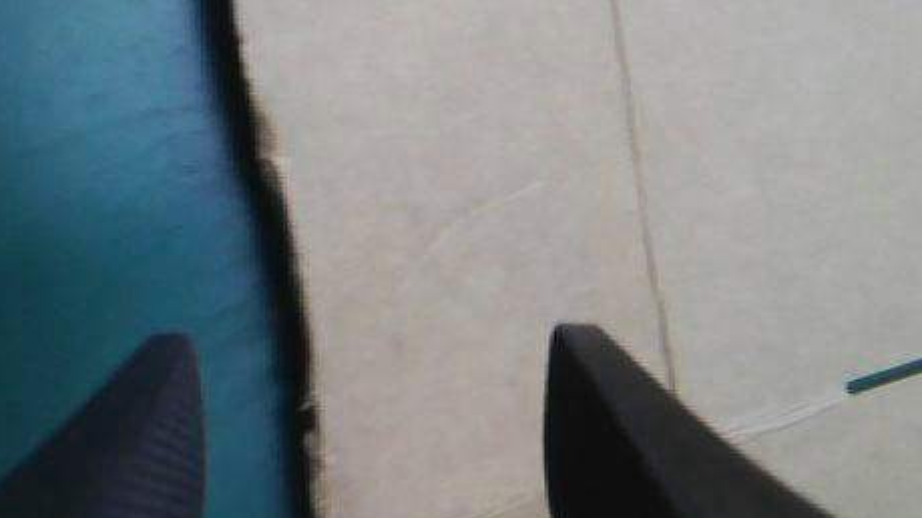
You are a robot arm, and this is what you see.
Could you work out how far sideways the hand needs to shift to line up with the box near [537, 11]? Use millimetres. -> 41 mm to the right
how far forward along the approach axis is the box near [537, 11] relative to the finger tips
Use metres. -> 0.134 m
